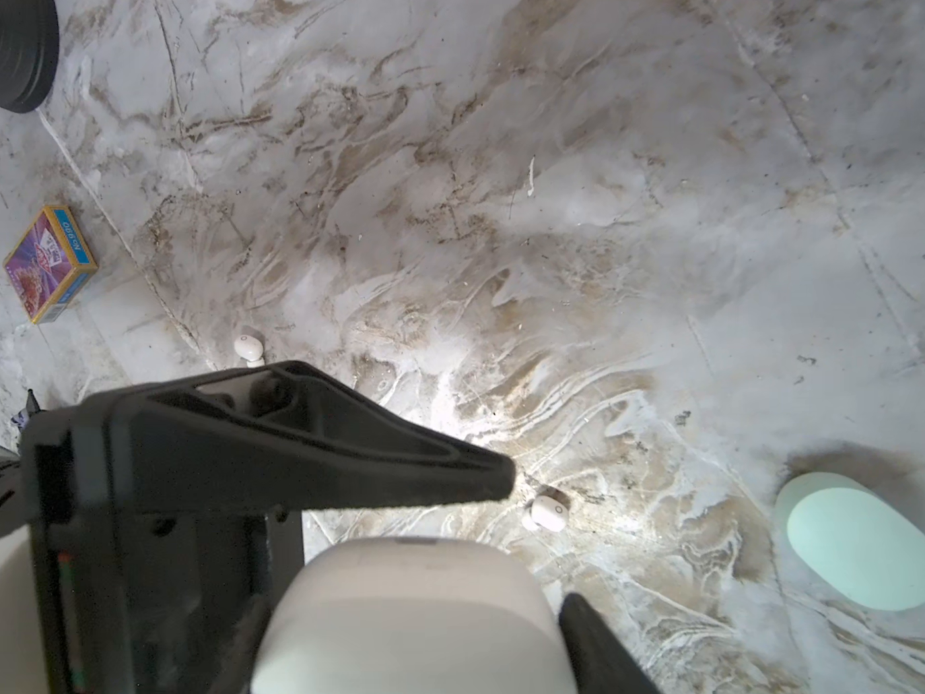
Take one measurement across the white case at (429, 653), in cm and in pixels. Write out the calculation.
Actual span ~ 5.4 cm
Edges: (258, 653), (567, 653)
Span in pixels = 567 - 258 = 309 px
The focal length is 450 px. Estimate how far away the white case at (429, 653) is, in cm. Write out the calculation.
Distance = focal length * actual span / span in pixels = 450 * 5.4 / 309 = 7.9 cm
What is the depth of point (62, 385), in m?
0.443
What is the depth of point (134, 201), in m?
0.365
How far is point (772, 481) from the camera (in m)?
0.228
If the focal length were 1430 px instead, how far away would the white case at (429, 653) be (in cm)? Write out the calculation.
Distance = focal length * actual span / span in pixels = 1430 * 5.4 / 309 = 25.0 cm
